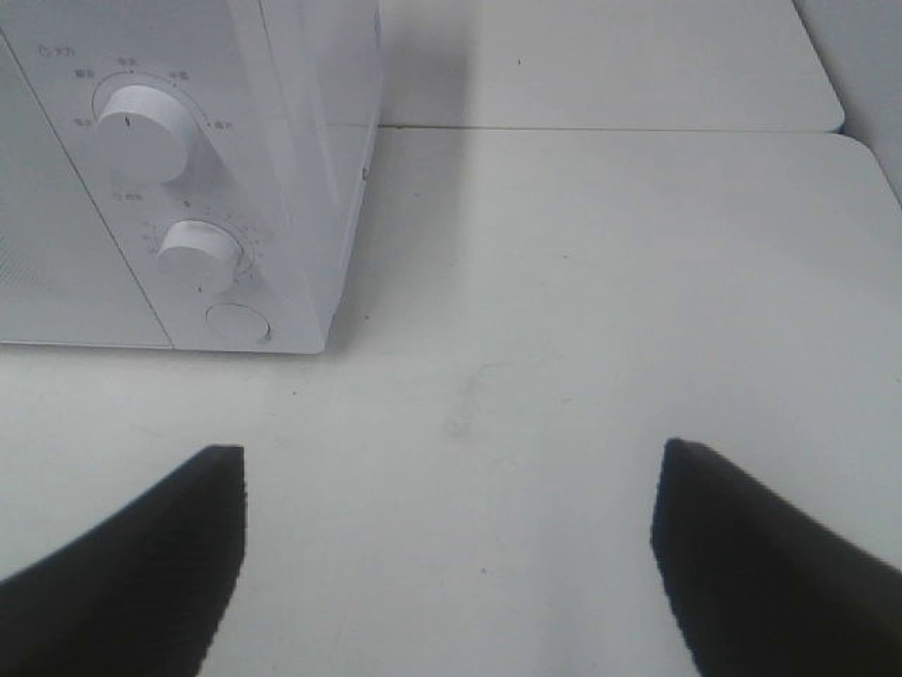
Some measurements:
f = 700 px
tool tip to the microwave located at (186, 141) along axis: 0.199m
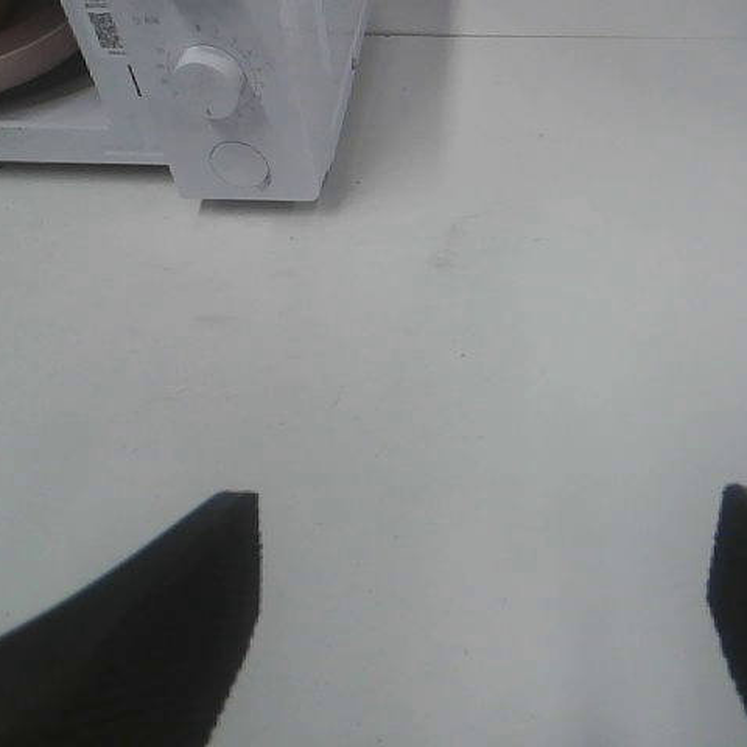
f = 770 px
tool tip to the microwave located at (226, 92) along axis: 0.365m
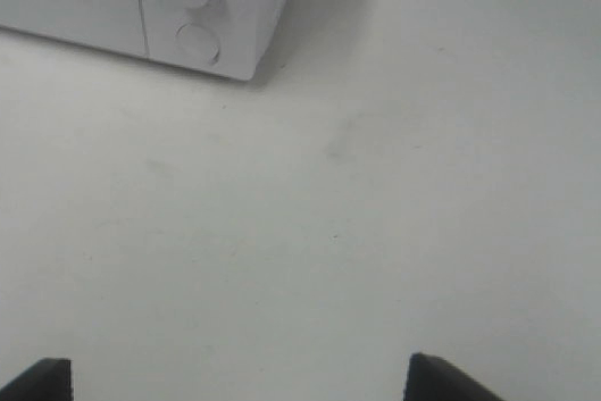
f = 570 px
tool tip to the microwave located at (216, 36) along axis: 0.379m
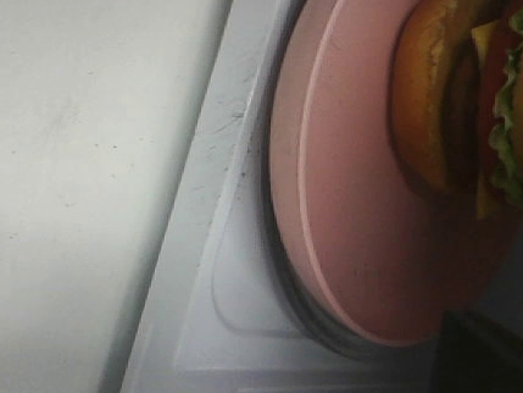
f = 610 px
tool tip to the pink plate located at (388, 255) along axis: 0.172m
